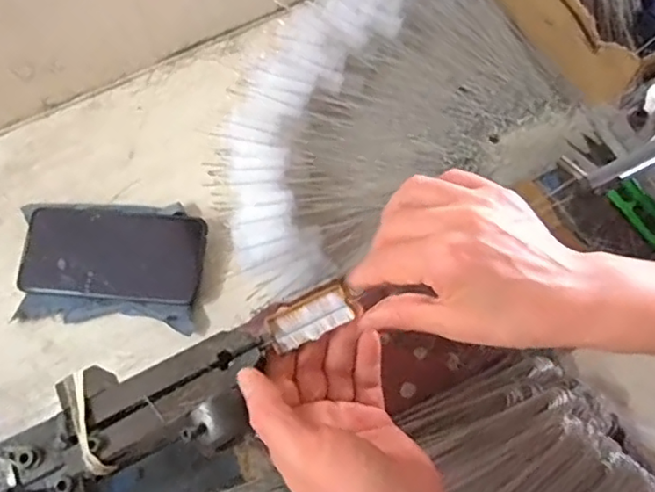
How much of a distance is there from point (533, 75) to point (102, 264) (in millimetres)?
435

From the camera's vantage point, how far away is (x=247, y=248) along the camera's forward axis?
0.468 metres

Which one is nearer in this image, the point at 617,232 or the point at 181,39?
the point at 617,232

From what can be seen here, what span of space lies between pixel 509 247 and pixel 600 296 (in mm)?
50

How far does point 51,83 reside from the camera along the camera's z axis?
23.43 inches

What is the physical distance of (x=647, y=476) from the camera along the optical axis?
425 mm

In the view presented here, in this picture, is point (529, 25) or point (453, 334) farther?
point (529, 25)

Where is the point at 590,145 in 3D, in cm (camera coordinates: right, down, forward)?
(22.4, -8.6, 50.8)

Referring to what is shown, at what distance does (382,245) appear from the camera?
332 millimetres

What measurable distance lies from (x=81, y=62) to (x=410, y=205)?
0.423m

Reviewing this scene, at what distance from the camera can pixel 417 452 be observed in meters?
0.330

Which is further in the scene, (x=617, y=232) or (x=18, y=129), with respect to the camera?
(x=18, y=129)

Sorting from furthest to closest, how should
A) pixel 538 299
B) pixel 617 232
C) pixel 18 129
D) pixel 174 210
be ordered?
1. pixel 18 129
2. pixel 174 210
3. pixel 617 232
4. pixel 538 299

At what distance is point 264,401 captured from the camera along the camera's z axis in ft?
1.029

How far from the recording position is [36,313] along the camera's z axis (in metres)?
0.525

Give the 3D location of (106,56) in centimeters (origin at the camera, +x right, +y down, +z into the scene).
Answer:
(-22.3, -19.1, 60.5)

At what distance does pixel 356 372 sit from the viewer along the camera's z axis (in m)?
0.364

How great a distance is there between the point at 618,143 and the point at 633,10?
17.6 cm

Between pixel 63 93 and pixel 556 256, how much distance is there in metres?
0.519

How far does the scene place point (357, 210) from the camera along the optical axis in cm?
52.8

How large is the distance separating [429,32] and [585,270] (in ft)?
1.164

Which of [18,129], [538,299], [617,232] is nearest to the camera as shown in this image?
[538,299]

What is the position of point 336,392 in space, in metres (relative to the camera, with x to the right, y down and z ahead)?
(0.006, 0.087, 0.359)
